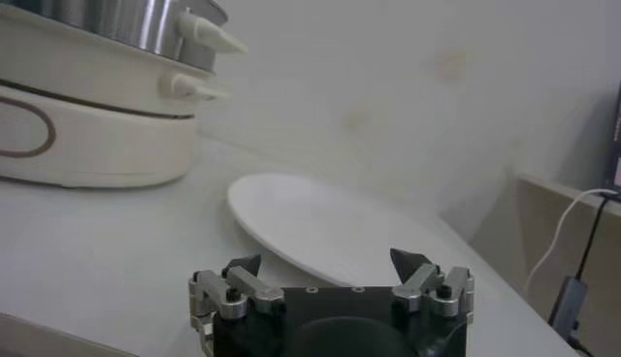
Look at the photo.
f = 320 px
- The spot at column 539, row 280 farther than the spot at column 58, row 43 by? (Unit: mm) Use a full sentence.
- The distance from the camera to the spot at column 539, row 280 exceeds that to the spot at column 58, row 43 by 468 millimetres.
- What is the distance between the spot at column 294, row 25 and the spot at column 539, row 280, measured point to point? (Unit: mm) Reply in plain English.
- Straight-line distance, the spot at column 294, row 25 to the spot at column 539, row 280: 798 millimetres.
- How far from the camera would you say the spot at column 253, row 83 is? (Unit: mm) Use a full sentence.
- The estimated depth of the spot at column 253, row 83 from the camera is 718 millimetres.
- Which of the spot at column 321, row 261 and the spot at column 458, row 130 is at the greater distance from the camera? Use a full sentence.
- Checking the spot at column 321, row 261 against the spot at column 458, row 130, the farther from the camera turns out to be the spot at column 458, row 130.
